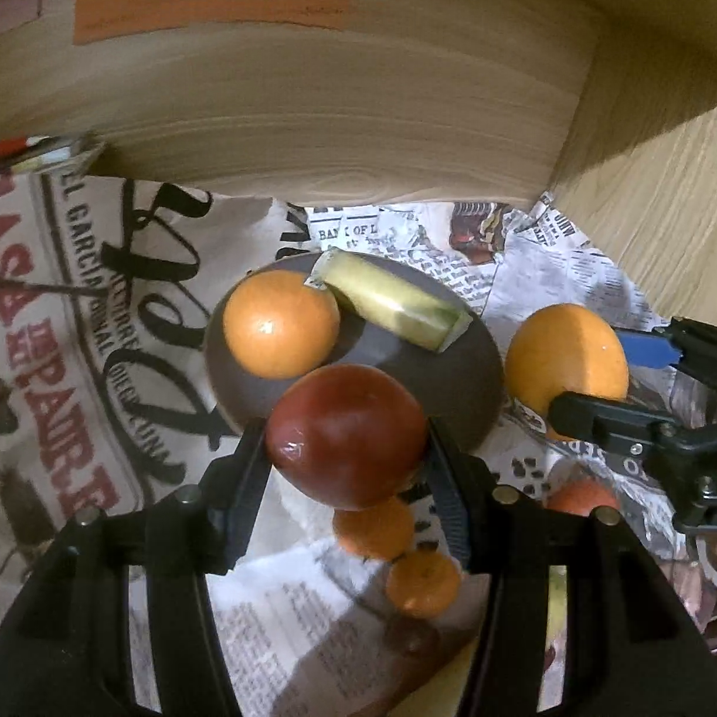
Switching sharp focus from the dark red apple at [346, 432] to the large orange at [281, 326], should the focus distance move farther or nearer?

Farther.

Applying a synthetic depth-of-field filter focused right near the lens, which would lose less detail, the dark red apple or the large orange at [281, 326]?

The dark red apple.

